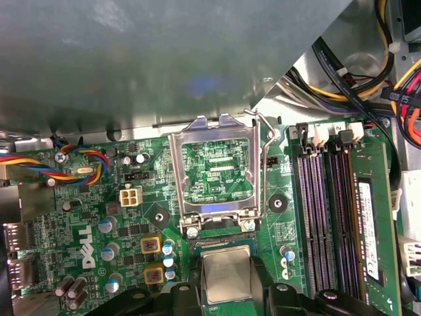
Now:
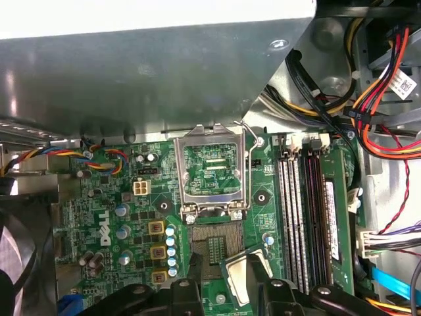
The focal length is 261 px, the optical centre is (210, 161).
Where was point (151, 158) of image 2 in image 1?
[141, 159]
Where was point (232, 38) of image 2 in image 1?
out of view
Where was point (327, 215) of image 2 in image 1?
[361, 223]
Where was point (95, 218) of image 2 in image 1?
[75, 235]
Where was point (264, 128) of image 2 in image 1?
[278, 117]
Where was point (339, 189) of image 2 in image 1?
[380, 193]
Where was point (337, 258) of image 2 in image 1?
[376, 277]
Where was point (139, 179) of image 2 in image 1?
[127, 186]
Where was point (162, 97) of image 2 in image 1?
[148, 74]
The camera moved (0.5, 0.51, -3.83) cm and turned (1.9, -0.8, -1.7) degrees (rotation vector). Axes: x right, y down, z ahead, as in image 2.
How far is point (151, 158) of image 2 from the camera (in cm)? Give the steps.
In image 1: (141, 159)
Lens distortion: small
Without the rotation = (141, 159) rotated by (-1.9, 0.8, 1.7) degrees = (145, 166)
Disparity in y = 166 - 158 = 8 px, too small to triangulate
Depth by eye ~ 19.0 cm
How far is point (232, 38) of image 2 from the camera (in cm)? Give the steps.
In image 1: out of view, so can't triangulate
Depth by eye ~ 7.0 cm
